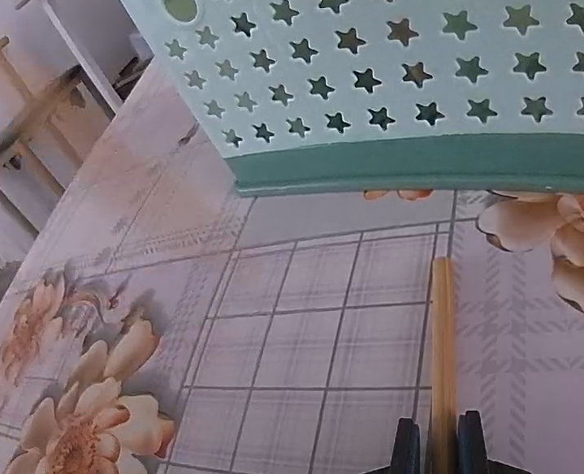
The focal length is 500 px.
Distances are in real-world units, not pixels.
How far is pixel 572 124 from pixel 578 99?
1.0cm

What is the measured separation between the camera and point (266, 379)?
162mm

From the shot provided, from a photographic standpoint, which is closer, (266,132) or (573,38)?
(573,38)

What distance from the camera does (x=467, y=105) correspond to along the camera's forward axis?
0.154 m

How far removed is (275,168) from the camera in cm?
22.2

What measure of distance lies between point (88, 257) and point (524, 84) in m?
0.259

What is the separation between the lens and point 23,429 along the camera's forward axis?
0.722 feet

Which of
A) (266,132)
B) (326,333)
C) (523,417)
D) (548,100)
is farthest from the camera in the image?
(266,132)

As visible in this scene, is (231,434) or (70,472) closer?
(231,434)

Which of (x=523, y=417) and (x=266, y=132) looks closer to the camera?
(x=523, y=417)

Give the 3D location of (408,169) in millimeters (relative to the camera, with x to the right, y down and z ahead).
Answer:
(43, -26, 186)

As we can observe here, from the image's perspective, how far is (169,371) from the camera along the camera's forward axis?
7.46 inches

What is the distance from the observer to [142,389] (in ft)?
0.626

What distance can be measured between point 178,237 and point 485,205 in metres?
0.152

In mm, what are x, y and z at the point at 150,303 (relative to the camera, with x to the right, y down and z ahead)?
(-67, 28, 226)

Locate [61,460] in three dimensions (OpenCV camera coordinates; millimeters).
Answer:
(-109, 89, 189)

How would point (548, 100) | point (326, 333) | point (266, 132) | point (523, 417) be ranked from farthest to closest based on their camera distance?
1. point (266, 132)
2. point (326, 333)
3. point (548, 100)
4. point (523, 417)

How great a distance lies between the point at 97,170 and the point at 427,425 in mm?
356

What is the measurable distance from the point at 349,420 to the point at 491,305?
5.5 centimetres

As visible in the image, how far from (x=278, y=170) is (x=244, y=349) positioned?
0.273ft

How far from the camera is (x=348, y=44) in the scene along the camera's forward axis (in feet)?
0.516

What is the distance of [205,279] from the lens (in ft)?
0.710

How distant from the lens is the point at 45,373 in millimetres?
240
